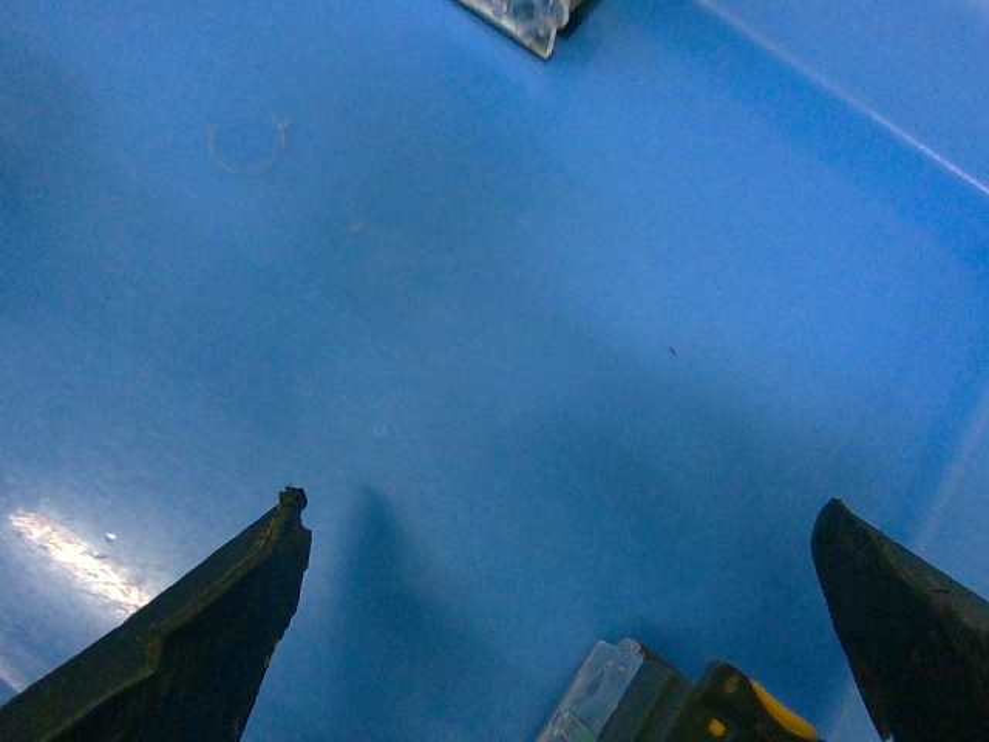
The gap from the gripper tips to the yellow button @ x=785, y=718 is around 45 mm.
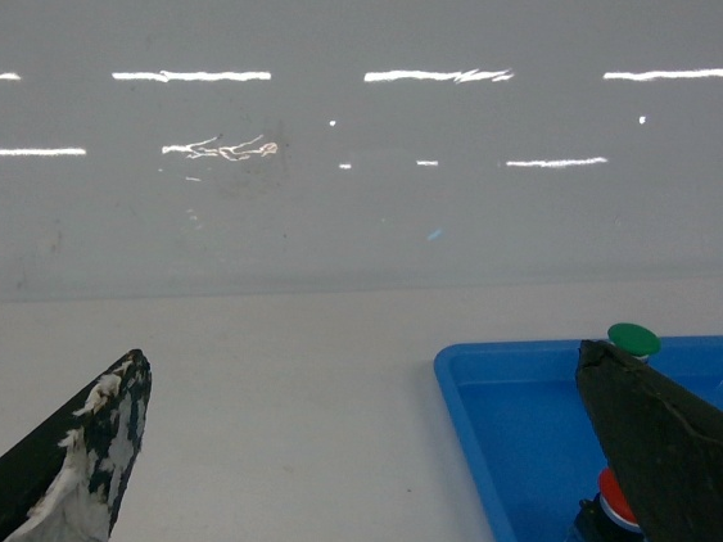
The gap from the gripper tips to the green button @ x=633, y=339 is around 398 mm.
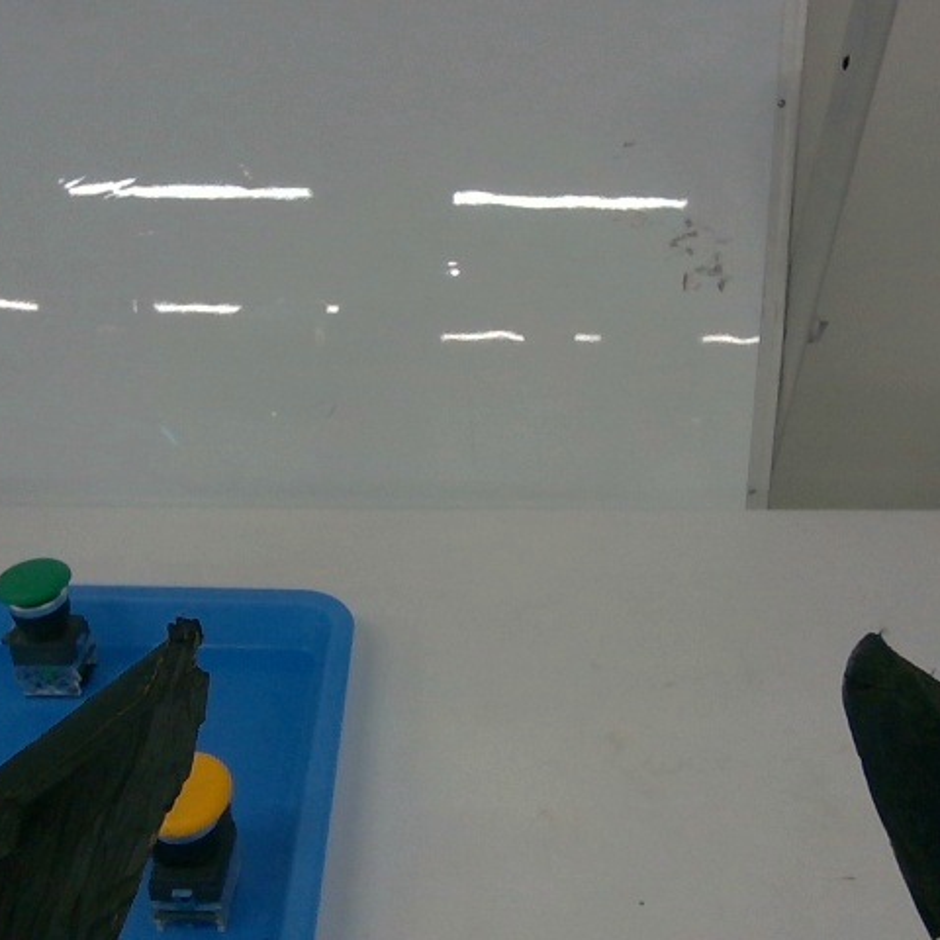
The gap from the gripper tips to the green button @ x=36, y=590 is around 387 mm.
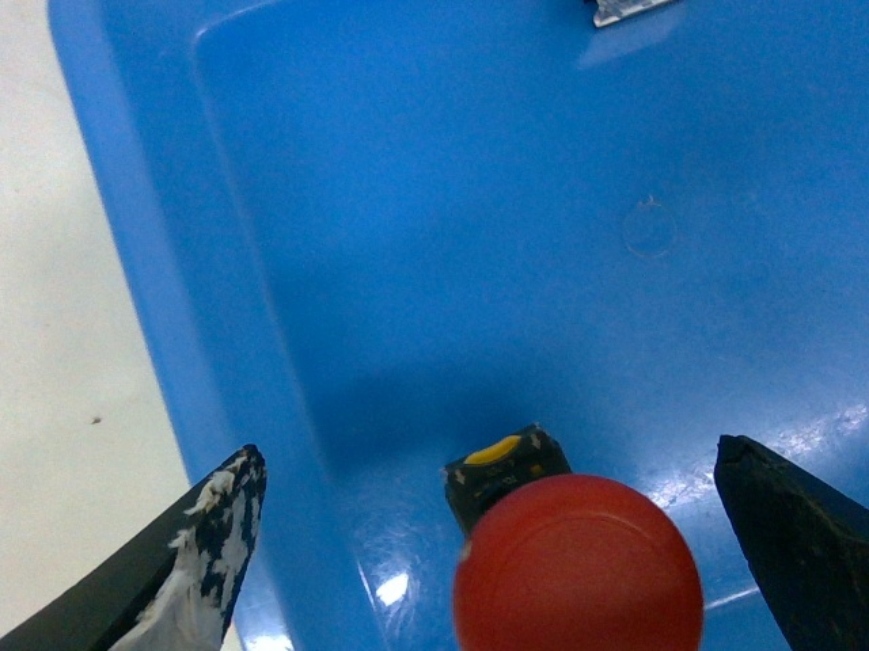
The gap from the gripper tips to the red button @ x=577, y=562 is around 27 mm.
